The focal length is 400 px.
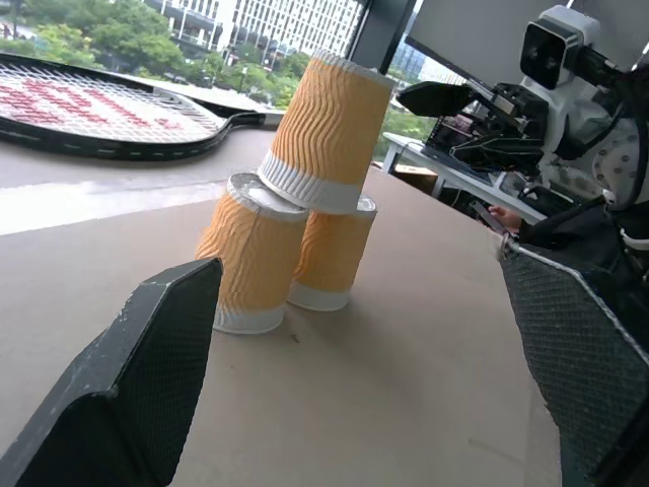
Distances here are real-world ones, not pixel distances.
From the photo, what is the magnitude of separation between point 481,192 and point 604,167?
1012 mm

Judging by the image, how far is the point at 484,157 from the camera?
354 mm

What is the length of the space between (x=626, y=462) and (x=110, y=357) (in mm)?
82

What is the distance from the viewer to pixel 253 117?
0.72 meters

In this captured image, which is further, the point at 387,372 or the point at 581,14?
the point at 581,14

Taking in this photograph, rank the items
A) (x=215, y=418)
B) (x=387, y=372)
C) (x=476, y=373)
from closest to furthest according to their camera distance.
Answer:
(x=215, y=418) → (x=387, y=372) → (x=476, y=373)

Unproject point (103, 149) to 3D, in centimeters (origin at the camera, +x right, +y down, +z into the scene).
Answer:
(-21.0, -9.1, 37.8)

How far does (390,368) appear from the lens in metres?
0.28

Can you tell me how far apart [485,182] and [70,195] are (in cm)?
137.2

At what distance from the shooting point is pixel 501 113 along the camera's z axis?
1.129ft

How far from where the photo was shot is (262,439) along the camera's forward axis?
7.51 inches

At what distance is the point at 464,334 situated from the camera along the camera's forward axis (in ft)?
1.18

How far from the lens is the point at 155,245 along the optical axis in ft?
0.96

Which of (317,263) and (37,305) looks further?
(317,263)

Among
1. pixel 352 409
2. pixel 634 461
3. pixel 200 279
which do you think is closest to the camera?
pixel 634 461

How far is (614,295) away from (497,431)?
233 mm

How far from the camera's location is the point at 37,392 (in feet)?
0.55

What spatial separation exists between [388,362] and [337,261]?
0.273 ft

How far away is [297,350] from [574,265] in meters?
0.20

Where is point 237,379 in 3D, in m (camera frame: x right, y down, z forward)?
(-0.047, 0.074, 0.216)

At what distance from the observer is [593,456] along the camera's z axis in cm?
6.6

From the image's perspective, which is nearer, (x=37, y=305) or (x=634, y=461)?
(x=634, y=461)

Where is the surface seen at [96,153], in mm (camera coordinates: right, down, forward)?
(-216, -86, 375)
